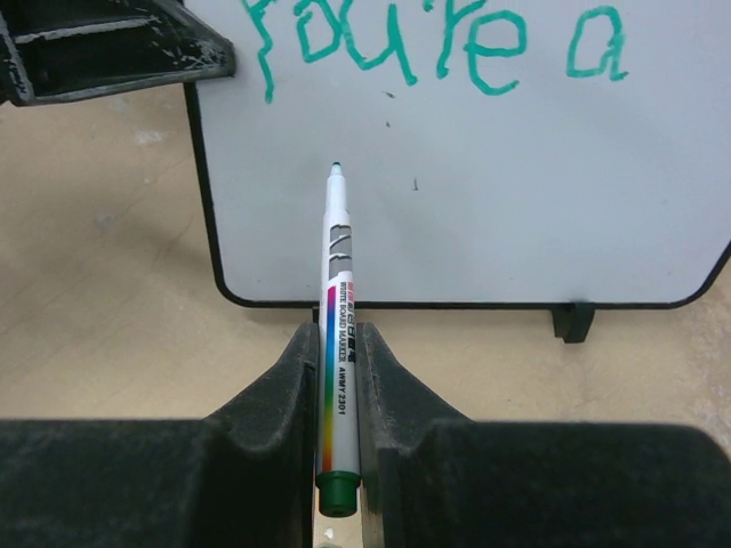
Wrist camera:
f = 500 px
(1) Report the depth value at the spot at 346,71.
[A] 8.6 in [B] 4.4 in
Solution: [A] 8.6 in
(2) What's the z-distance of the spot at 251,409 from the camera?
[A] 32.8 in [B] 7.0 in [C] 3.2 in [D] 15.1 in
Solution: [C] 3.2 in
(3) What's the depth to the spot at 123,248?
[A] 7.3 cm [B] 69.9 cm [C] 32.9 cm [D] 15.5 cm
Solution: [C] 32.9 cm
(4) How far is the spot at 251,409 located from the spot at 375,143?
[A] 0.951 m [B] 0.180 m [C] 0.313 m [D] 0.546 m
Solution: [B] 0.180 m
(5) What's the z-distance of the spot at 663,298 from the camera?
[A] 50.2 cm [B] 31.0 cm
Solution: [B] 31.0 cm
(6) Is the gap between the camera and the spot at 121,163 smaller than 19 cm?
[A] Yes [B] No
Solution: [B] No
